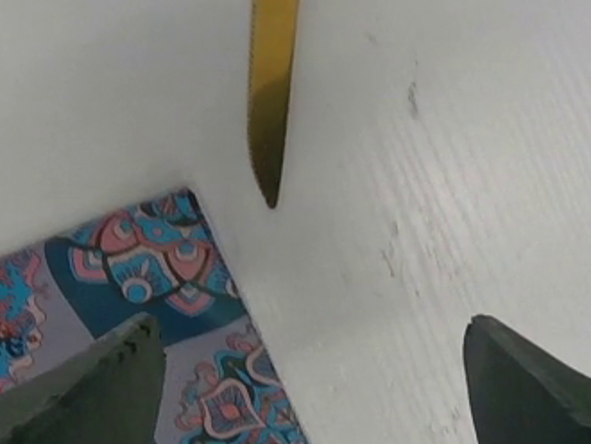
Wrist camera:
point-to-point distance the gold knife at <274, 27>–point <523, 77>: 9.1 centimeters
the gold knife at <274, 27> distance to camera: 24.4 centimeters
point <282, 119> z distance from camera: 25.0 centimeters
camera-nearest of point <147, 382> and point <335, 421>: Point <147, 382>
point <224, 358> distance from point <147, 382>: 12.7 centimeters
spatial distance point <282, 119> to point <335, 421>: 11.7 centimeters
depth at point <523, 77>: 24.9 centimeters
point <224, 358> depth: 26.4 centimeters
